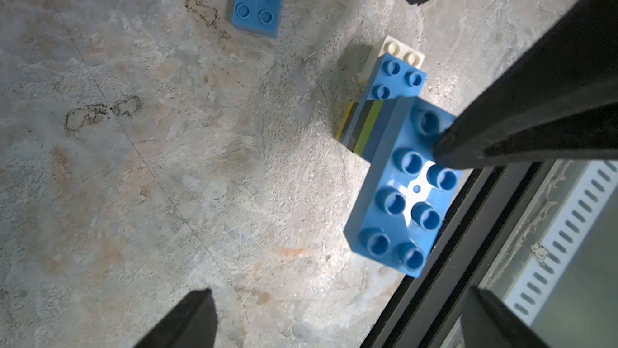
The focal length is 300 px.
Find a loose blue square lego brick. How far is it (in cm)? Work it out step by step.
Pixel: (257, 5)
Edge pixels: (233, 1), (280, 11)
Size in pixels = sqrt((280 - 233)**2 + (11 - 1)**2) = 48 px
Real size ~ 3.3 cm
Distance = focal length * real size / size in pixels = 300 * 3.3 / 48 = 20.6 cm
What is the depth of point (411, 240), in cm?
12.1
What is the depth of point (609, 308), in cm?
30.1
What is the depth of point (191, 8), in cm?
22.8
